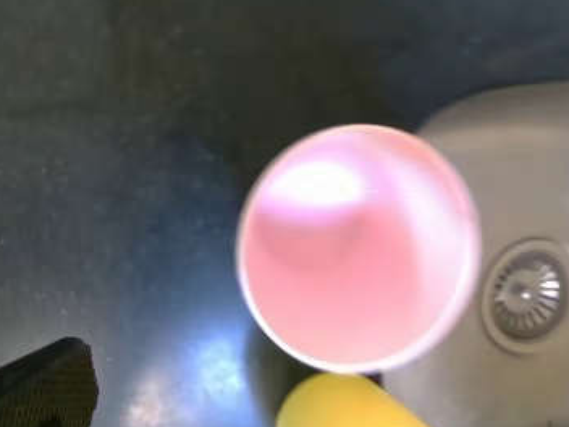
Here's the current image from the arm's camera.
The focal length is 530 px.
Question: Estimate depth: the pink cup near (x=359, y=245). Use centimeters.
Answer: 23.5 centimeters

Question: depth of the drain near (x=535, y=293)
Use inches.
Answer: 10.7 inches

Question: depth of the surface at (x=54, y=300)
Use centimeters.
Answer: 22.8 centimeters

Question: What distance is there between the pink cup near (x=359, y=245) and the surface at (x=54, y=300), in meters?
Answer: 0.134 meters

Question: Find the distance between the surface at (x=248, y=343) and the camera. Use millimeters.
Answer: 244 millimeters

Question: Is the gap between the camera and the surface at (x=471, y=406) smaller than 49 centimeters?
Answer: yes

